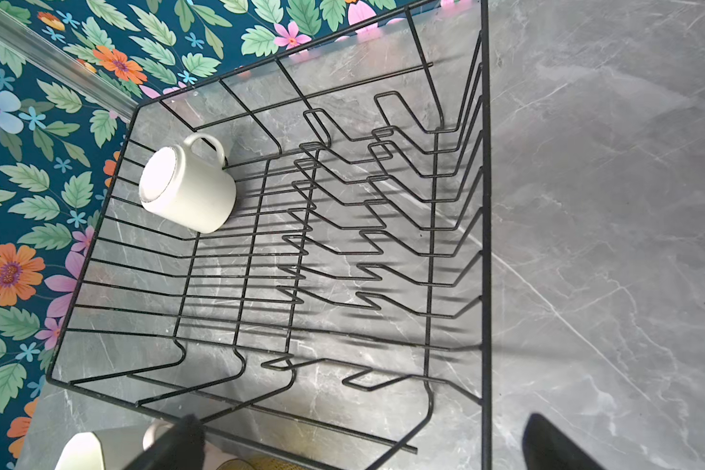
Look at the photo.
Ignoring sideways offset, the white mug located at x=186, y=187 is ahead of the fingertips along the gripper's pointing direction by 30 centimeters.
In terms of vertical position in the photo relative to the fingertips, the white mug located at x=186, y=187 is further up.
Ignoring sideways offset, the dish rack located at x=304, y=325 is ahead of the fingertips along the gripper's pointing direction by 22 centimeters.
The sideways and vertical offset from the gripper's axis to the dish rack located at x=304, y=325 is 6 centimeters to the left and 14 centimeters down.
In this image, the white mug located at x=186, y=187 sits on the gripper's left.
